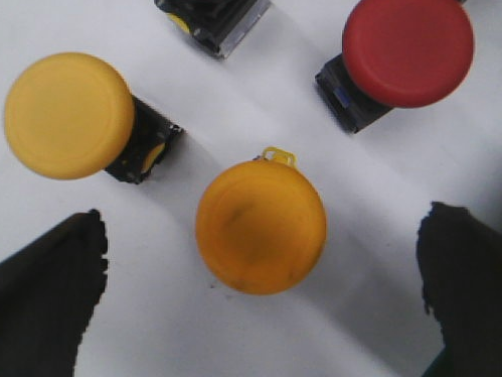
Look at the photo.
Q: Do you know how wide the yellow button at (69, 105) is?
a: 2.3 cm
b: 1.4 cm
c: 6.0 cm
d: 3.7 cm
A: d
Q: How far does the camera sit from the red button at (408, 32)?
a: 14.4 cm
b: 31.6 cm
A: a
Q: how far is the red button at (408, 32) from the yellow button at (69, 105) in real life
a: 10.1 cm
b: 17.2 cm
A: a
